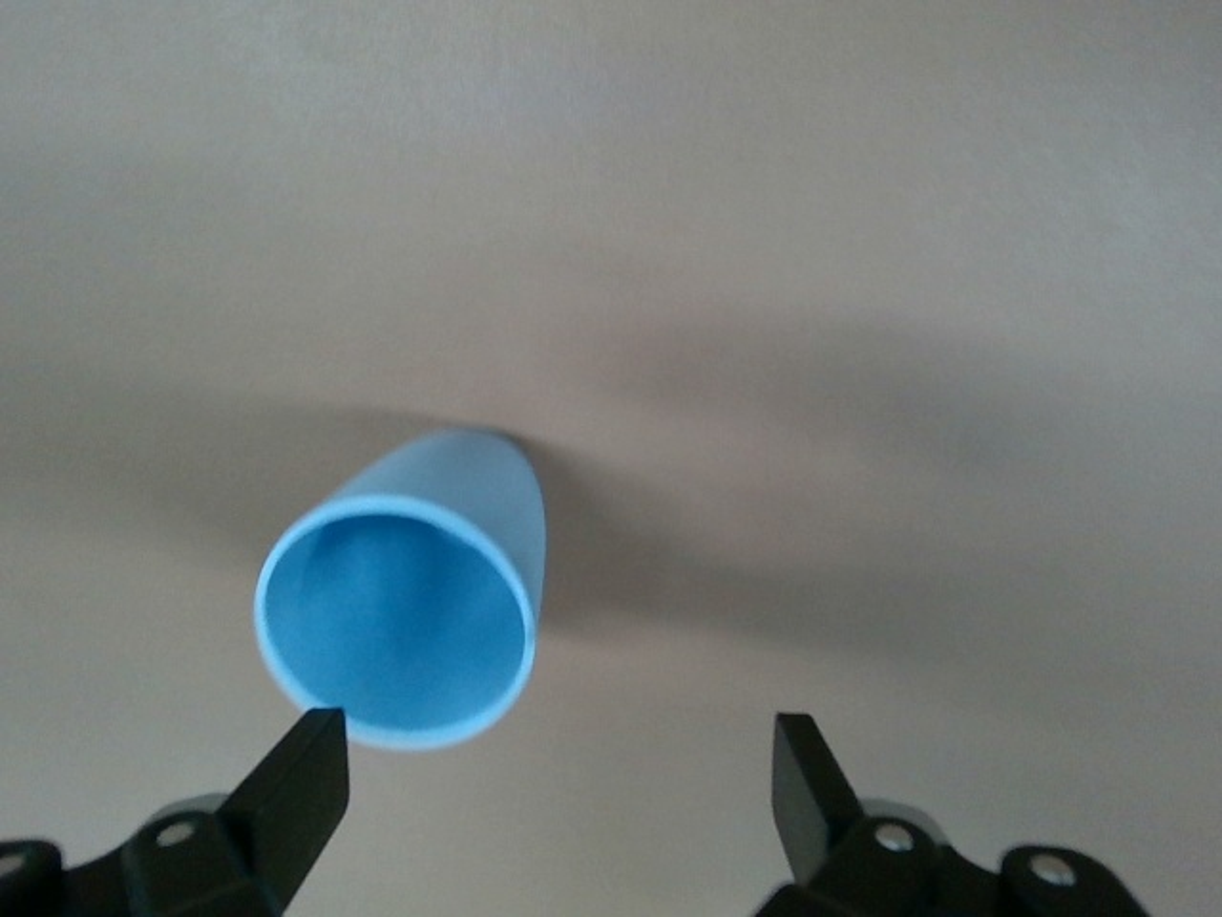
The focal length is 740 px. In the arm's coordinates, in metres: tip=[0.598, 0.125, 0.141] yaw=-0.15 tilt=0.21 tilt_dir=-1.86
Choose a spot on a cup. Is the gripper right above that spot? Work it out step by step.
Cup: pixel (396, 597)
Spot straight below the gripper: (594, 500)
Error right in the image ≈ -0.071 m
Error up in the image ≈ -0.021 m
Image right, in the arm's axes = (cos(yaw), sin(yaw)) = (cos(-0.15), sin(-0.15)) = (0.989, -0.149)
Image up, in the arm's axes = (-sin(yaw), cos(yaw)) = (0.149, 0.989)
Move = error right * image right + error up * image up = -0.071 * (0.989, -0.149) + (-0.021) * (0.149, 0.989) = (-0.073, -0.010) m
New position = tip + move = (0.598, 0.125) + (-0.073, -0.010) = (0.525, 0.115) m
Length of the move = sqrt((-0.073)^2 + (-0.010)^2) = 0.074 m
Lined up (within 0.02 m)? 0.074 >= 0.02, so no
